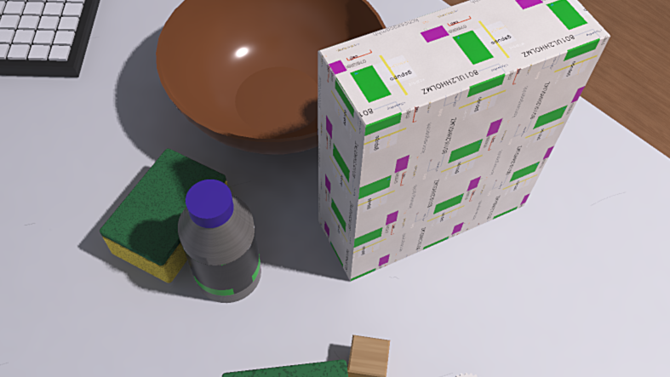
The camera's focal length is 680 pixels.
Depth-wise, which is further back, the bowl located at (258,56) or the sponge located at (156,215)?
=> bowl
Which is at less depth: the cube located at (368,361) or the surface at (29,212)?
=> cube located at (368,361)
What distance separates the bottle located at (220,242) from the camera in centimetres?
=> 45.7
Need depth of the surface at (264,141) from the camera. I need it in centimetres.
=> 52.2
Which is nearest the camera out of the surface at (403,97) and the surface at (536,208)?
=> surface at (403,97)
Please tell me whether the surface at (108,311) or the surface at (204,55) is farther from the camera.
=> surface at (204,55)
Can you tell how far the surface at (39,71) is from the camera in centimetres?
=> 63.9
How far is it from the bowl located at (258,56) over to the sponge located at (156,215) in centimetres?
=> 20.7
